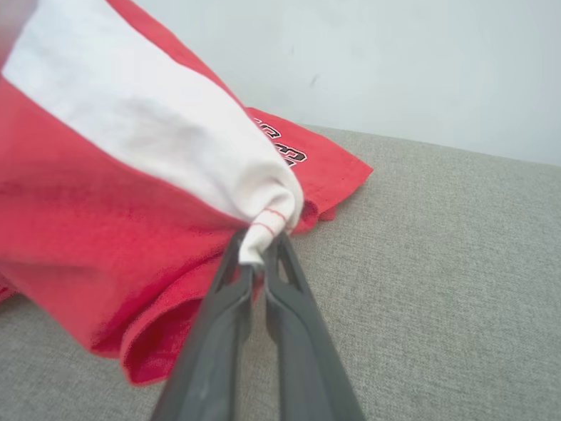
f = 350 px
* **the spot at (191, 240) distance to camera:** 103 mm.
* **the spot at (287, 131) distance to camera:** 281 mm.
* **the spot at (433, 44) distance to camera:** 445 mm.
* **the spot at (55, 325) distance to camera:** 159 mm.
